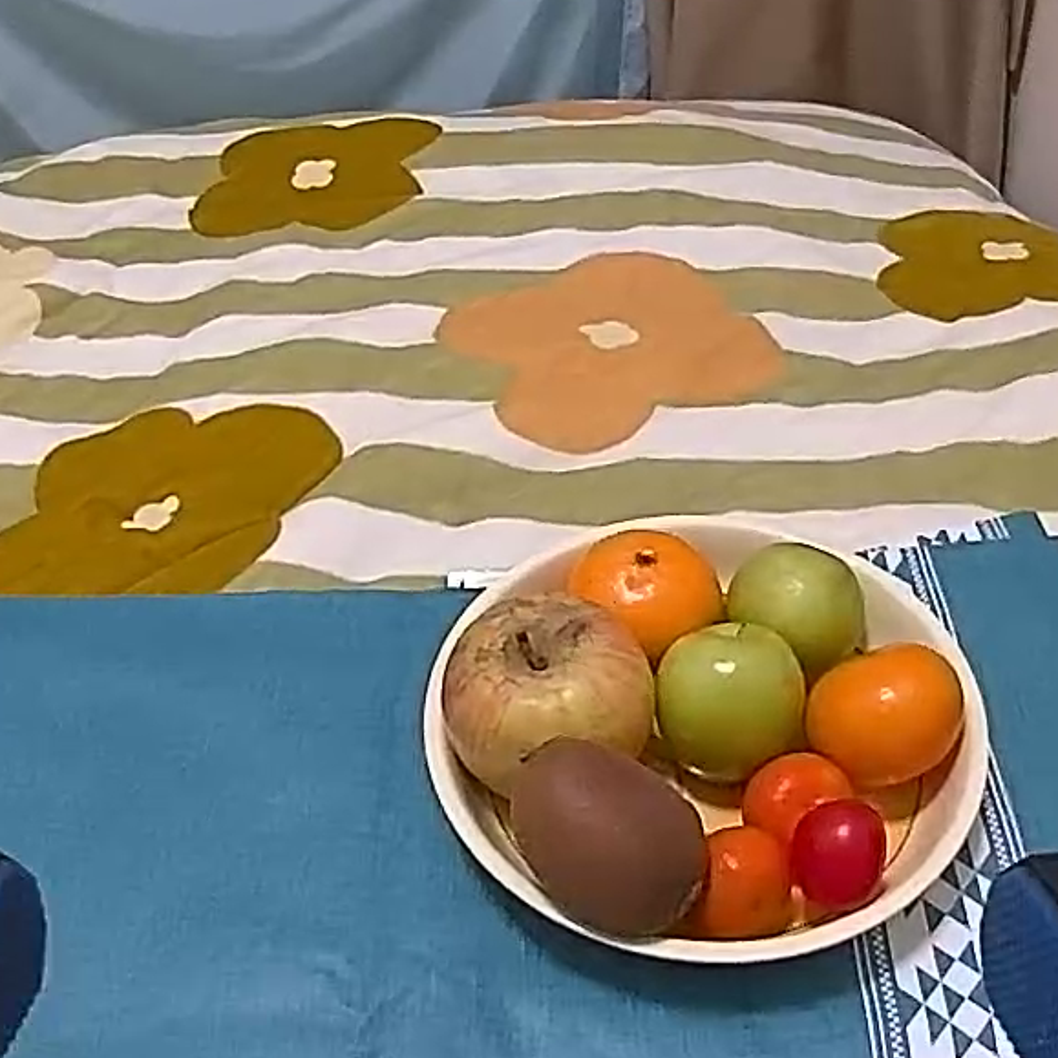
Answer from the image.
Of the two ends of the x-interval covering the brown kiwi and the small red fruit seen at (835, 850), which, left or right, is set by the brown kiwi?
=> left
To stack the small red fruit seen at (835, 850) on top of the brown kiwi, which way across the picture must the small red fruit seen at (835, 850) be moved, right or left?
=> left
